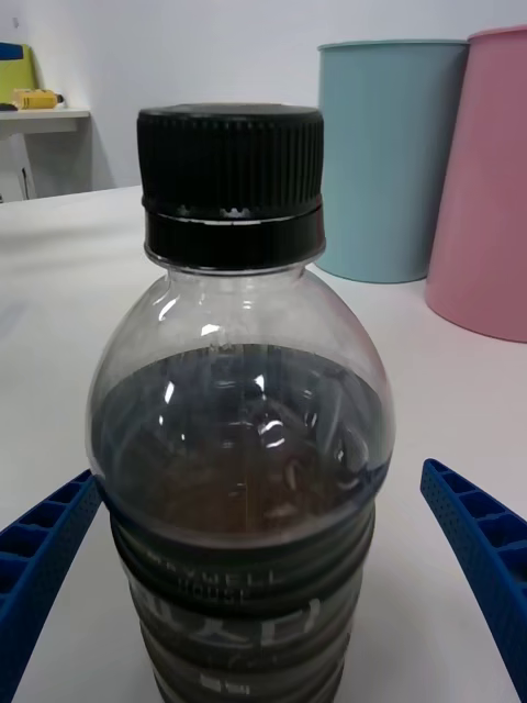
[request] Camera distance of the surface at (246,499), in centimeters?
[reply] It's 8 cm away.
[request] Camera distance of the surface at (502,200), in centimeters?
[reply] It's 33 cm away.
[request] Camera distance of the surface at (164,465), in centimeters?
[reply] It's 9 cm away.
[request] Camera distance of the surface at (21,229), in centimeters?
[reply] It's 66 cm away.
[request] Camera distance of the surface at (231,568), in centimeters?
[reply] It's 8 cm away.
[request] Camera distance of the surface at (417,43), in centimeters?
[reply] It's 36 cm away.
